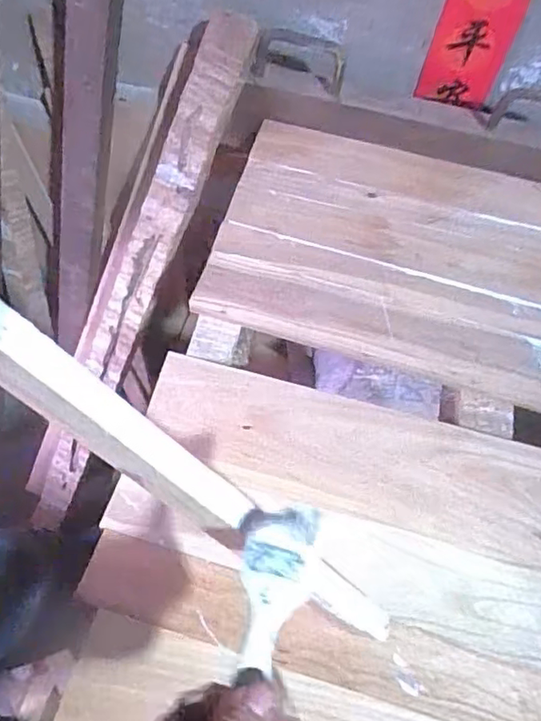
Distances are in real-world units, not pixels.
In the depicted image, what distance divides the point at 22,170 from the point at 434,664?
0.955 m

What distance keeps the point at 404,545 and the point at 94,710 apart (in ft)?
1.009

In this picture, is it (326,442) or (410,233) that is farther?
(410,233)

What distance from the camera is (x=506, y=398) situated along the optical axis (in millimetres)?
677

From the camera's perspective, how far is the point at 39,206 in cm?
104.4

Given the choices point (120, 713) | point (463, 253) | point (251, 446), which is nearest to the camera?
point (120, 713)

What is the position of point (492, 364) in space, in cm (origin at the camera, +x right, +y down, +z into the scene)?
(25.2, 0.4, 68.3)

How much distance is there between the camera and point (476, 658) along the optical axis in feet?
1.769

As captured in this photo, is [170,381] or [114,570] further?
[170,381]

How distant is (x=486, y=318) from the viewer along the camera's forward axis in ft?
2.320

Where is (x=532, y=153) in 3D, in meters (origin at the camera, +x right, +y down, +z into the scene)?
(0.352, -0.279, 0.801)

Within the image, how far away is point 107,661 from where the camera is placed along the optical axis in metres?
0.517

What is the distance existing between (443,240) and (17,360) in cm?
59.7

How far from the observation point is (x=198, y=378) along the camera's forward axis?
2.102ft

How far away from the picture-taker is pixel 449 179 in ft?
2.709

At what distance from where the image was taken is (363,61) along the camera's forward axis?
0.808m

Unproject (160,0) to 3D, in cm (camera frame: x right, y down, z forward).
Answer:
(-16.0, -52.2, 84.0)

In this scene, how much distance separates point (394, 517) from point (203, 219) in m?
0.749

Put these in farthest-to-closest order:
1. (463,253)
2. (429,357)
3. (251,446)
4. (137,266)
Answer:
(137,266), (463,253), (429,357), (251,446)

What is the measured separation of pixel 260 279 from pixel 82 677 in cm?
44.5

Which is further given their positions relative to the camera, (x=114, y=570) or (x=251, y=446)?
(x=251, y=446)

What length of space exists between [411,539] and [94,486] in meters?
0.735

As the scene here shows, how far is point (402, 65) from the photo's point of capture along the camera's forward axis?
2.619ft
